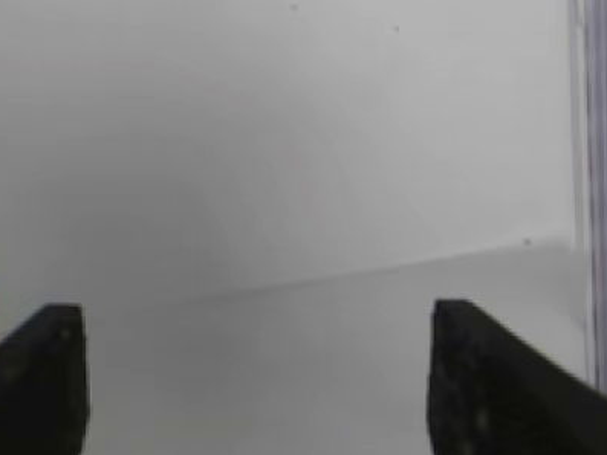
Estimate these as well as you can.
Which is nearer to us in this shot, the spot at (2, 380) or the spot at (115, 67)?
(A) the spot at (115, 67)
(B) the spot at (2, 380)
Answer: (B)
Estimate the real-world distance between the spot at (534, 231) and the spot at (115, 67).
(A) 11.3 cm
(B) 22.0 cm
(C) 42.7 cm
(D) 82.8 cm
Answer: (A)
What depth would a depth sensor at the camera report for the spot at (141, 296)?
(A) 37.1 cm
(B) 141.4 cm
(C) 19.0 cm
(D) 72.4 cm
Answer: (C)
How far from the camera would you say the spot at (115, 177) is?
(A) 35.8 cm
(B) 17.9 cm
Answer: (B)
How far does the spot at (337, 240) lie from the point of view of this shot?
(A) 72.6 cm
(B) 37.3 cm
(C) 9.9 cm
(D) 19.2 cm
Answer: (D)
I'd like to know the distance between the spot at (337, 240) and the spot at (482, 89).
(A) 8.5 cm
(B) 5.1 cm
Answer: (B)
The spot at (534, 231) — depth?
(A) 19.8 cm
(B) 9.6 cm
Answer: (A)
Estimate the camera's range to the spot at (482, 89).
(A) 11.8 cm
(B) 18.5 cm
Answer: (B)
